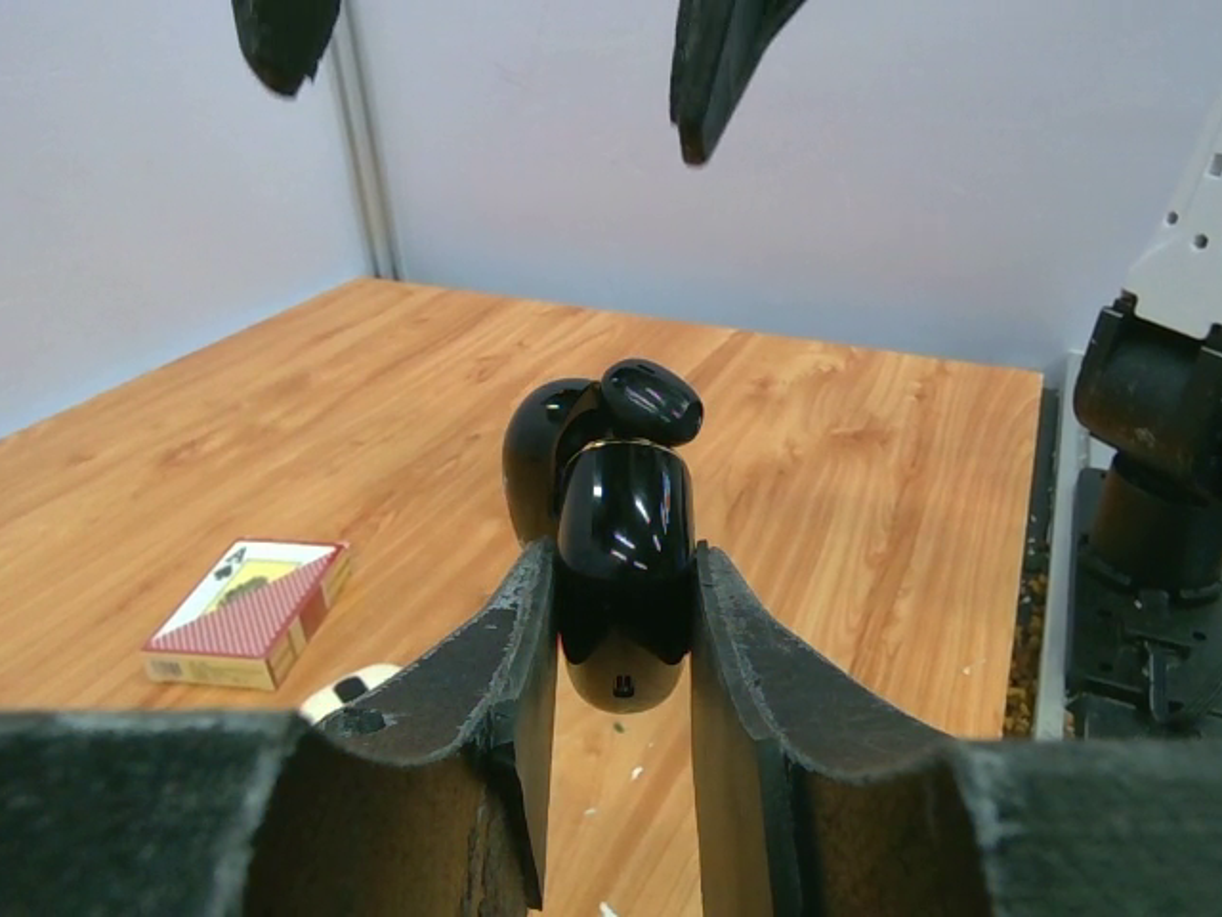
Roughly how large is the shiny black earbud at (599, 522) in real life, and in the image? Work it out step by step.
Physical span ≈ 5.4 cm
Opposite edges: (594, 703), (604, 375)
Span in the image = √((604 − 594)² + (703 − 375)²) = 328 px
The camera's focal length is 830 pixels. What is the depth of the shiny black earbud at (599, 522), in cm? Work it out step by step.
Depth = focal length × physical span ÷ span in the image = 830 × 5.4 ÷ 328 = 13.7 cm
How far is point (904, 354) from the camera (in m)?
0.702
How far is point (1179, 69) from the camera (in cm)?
56.6
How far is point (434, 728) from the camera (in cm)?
7.4
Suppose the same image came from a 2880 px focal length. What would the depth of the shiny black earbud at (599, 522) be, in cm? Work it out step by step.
Depth = focal length × physical span ÷ span in the image = 2880 × 5.4 ÷ 328 = 47.4 cm
